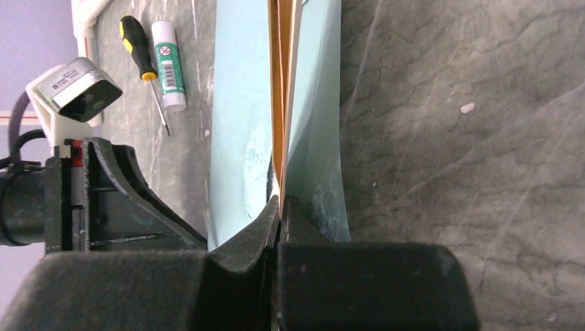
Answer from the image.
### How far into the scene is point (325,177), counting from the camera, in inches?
approximately 6 inches

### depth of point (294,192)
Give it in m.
approximately 0.16 meters

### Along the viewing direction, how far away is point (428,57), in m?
approximately 0.11 meters

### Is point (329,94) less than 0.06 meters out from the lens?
no

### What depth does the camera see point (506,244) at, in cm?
approximately 10 centimeters

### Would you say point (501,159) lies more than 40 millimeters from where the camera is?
yes

